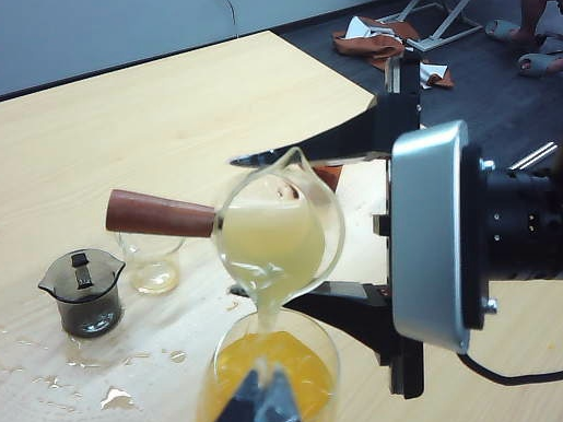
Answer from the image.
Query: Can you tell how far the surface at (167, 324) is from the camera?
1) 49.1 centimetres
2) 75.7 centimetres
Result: 1)
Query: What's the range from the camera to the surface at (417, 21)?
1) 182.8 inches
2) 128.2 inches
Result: 2)
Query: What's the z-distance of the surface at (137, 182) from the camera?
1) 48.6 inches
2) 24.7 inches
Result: 2)
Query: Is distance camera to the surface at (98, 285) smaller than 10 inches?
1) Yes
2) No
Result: 2)
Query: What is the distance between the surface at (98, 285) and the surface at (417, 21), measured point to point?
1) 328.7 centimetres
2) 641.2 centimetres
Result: 1)
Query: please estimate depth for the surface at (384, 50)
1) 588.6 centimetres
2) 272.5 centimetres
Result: 2)
